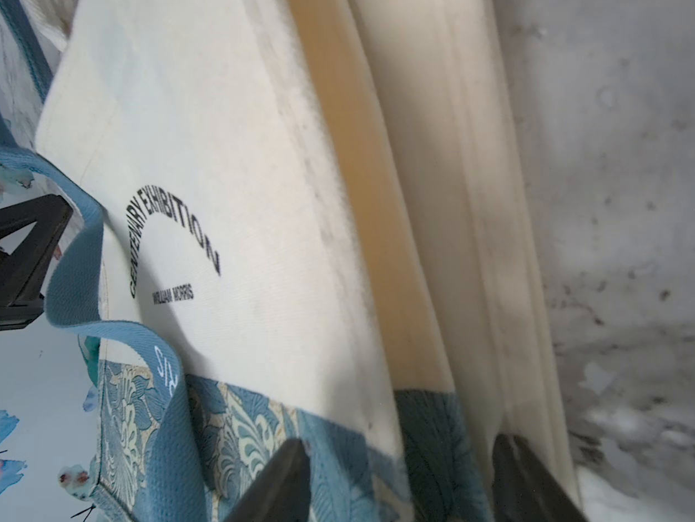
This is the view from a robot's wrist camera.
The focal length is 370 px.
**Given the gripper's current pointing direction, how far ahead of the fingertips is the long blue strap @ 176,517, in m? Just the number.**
0.037

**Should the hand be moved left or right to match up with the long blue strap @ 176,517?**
left

